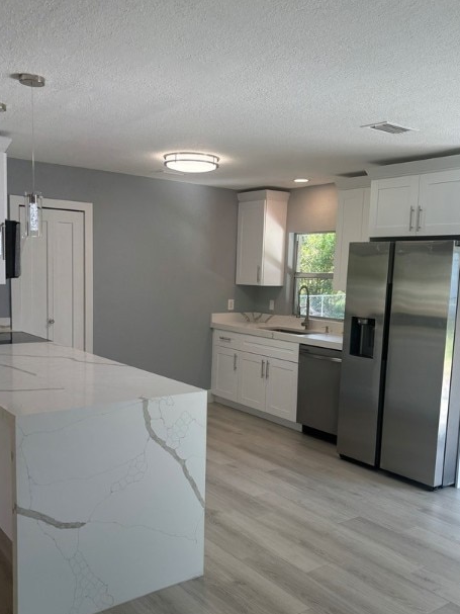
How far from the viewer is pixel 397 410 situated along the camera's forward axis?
4.07 meters

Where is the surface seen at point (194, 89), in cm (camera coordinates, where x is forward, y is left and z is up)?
(279, 17, 102)

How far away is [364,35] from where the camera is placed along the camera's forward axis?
6.91 ft

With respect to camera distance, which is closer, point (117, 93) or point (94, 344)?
point (117, 93)

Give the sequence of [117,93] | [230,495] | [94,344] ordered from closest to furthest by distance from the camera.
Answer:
[117,93], [230,495], [94,344]

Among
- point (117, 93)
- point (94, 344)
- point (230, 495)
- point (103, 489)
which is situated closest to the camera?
point (103, 489)

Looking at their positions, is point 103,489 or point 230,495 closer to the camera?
point 103,489

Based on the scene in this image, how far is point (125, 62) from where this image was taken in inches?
96.8

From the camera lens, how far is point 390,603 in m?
2.55

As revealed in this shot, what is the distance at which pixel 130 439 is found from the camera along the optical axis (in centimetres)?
246

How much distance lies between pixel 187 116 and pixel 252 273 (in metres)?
3.05

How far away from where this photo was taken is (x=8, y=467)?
3.00 metres

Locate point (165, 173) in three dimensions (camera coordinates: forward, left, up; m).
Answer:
(5.40, 0.59, 1.22)

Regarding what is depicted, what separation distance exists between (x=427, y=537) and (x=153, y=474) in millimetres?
1696

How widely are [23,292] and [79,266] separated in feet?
1.84

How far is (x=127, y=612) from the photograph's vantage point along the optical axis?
2426 mm

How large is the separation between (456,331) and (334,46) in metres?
2.28

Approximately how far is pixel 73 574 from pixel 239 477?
1.86m

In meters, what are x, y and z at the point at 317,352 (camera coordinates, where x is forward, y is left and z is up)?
(4.96, -0.75, -0.39)

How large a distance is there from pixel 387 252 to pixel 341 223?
1088 millimetres

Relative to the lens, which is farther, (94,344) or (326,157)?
(94,344)

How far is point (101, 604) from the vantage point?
95.4 inches

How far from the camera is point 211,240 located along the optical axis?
6.20 metres
